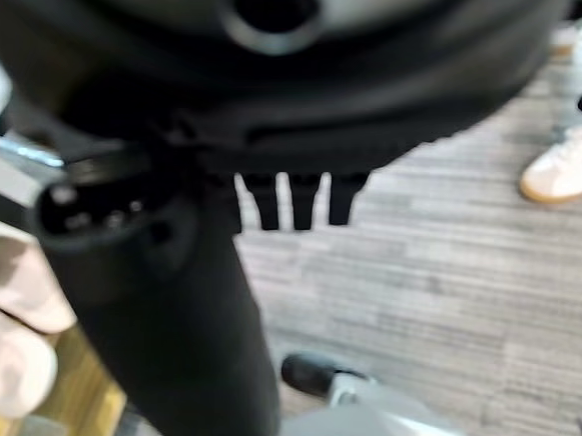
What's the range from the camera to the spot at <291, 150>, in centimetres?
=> Approximately 6.1 cm.
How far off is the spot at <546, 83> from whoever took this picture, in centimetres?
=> The spot at <546, 83> sits about 66.4 cm away.
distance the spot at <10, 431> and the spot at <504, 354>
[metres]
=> Around 0.713 m.
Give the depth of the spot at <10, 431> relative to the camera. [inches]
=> That's 14.2 in.
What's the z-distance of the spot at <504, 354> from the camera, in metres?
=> I'd estimate 0.486 m.
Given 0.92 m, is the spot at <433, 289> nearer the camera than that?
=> yes
